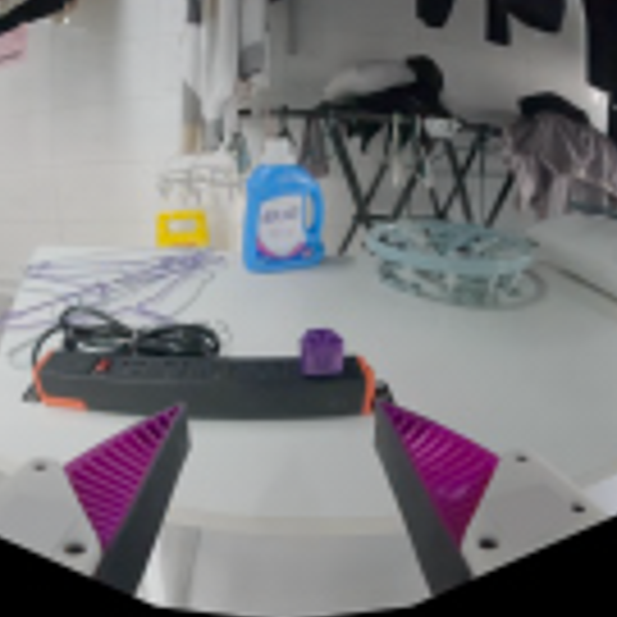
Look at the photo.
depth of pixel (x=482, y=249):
71.7 centimetres
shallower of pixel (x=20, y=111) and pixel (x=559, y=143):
pixel (x=559, y=143)
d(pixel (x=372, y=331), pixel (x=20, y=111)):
213.9 centimetres
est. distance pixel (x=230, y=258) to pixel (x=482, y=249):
49.5 centimetres
